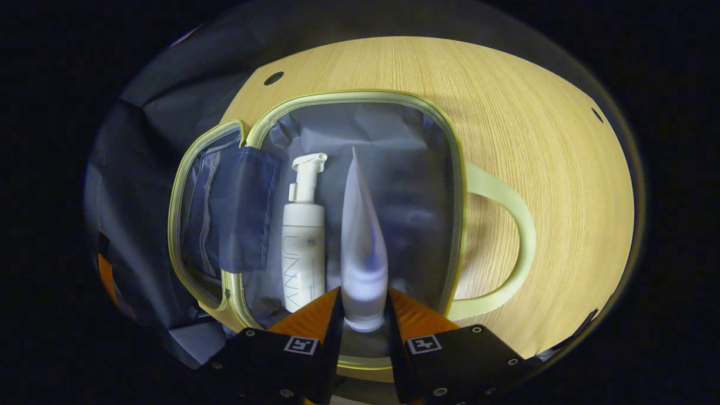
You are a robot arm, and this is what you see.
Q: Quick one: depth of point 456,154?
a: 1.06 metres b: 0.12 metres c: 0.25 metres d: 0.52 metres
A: b: 0.12 metres
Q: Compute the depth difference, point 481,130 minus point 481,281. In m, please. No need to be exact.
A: 0.03 metres
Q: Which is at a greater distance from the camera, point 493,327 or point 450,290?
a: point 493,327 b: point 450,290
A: a: point 493,327
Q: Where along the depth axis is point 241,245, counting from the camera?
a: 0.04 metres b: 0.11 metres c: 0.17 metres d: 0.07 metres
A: c: 0.17 metres
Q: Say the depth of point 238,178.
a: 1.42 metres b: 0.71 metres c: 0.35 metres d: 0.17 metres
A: d: 0.17 metres
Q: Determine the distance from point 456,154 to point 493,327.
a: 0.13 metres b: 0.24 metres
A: b: 0.24 metres
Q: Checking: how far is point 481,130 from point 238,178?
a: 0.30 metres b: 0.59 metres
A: a: 0.30 metres
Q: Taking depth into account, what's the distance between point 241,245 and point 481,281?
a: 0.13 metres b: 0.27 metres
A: b: 0.27 metres
